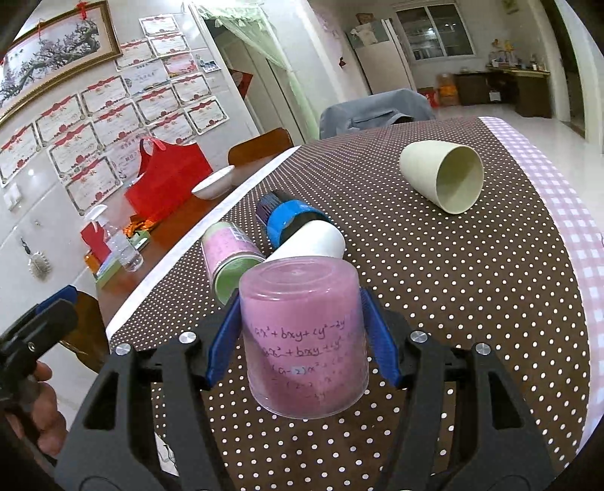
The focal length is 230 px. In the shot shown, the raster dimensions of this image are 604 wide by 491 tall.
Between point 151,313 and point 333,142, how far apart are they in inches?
25.49

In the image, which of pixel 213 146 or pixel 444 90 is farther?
pixel 444 90

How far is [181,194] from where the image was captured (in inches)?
36.52

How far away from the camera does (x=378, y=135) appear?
57.3 centimetres

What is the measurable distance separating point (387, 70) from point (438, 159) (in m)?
3.686

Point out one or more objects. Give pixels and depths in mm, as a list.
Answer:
- translucent pink cup [304, 336]: 81 mm

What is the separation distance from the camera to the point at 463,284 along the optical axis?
15.7cm

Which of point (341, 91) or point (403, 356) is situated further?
point (341, 91)

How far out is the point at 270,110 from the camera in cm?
222.5

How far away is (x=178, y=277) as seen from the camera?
371mm

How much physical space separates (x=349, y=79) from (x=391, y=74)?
3.589 ft

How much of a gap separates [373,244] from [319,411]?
7.36 inches

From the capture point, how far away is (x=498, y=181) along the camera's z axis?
0.749 feet

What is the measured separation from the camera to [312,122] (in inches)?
88.61

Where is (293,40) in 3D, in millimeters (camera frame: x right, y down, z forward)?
(-101, -1951, 1757)

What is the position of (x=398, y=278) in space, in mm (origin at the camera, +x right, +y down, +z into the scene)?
(86, 40, 195)

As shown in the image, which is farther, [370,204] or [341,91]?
[341,91]

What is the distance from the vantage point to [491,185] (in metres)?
0.231
